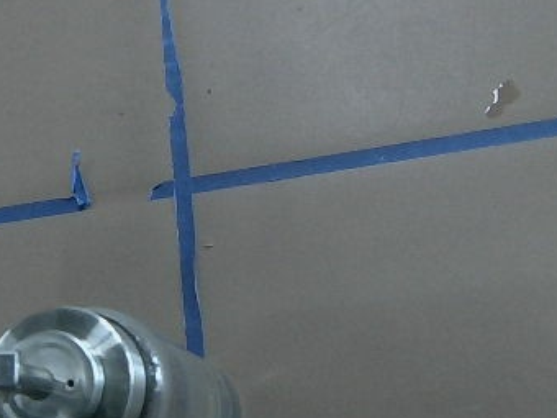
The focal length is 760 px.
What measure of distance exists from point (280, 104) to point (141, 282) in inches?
5.14

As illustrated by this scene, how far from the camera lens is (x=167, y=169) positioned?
17.23 inches

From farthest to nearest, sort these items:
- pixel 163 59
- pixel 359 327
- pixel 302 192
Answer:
pixel 163 59 > pixel 302 192 > pixel 359 327

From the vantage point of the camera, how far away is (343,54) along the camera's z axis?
44.8cm

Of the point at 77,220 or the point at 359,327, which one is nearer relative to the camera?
the point at 359,327

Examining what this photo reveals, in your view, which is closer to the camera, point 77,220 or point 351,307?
point 351,307

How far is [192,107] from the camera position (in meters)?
0.448

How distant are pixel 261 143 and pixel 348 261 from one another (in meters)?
0.086

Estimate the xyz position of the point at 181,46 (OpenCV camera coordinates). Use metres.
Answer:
(-0.060, -0.099, 0.462)

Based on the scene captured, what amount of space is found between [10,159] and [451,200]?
10.18 inches

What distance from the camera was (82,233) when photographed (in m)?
0.431

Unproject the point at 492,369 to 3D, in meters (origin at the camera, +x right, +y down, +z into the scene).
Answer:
(0.107, 0.081, 0.385)

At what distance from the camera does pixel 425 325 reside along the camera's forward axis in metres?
0.395

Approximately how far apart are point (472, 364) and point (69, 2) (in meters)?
0.327

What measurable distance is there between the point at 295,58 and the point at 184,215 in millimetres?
115

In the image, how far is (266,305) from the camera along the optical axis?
40.7 centimetres

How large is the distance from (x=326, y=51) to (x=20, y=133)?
0.192 meters

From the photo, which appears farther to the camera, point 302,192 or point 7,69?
point 7,69

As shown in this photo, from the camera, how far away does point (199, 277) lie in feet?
1.363

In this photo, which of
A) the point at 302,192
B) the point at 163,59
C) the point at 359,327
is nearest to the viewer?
the point at 359,327

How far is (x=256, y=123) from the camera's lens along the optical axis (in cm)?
44.1

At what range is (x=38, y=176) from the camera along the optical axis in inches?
17.52

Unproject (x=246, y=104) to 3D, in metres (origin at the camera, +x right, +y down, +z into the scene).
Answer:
(-0.019, -0.062, 0.446)
